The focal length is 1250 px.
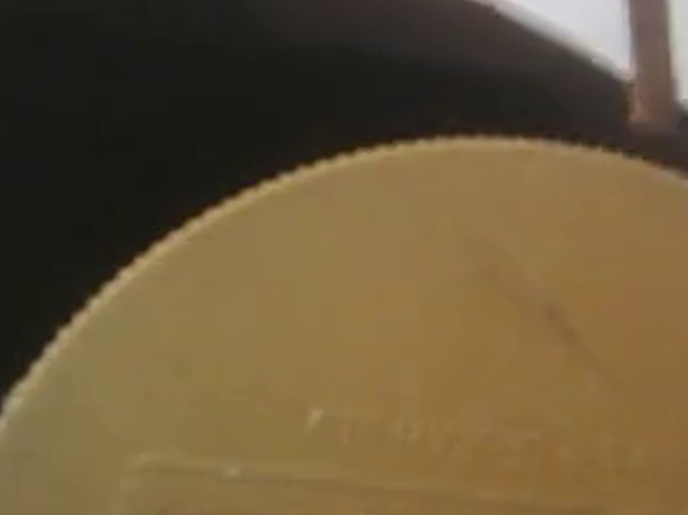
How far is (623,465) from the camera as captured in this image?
0.078 meters

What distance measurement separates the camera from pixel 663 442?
0.256 feet

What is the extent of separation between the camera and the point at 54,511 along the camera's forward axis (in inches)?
3.15

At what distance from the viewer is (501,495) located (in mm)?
77

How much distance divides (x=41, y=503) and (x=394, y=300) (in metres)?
0.025

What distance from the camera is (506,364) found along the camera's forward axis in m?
0.080

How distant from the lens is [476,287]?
0.270 ft

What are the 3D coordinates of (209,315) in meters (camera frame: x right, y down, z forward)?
(-0.009, 0.004, 0.083)

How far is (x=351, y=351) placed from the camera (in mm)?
81

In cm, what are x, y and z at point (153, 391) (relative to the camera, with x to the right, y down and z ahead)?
(-1.2, 0.9, 8.2)

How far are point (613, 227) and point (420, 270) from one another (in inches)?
0.53

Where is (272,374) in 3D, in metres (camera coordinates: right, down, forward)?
(-0.005, 0.008, 0.081)

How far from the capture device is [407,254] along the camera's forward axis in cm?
8.3

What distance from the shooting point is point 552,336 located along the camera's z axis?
0.081 metres
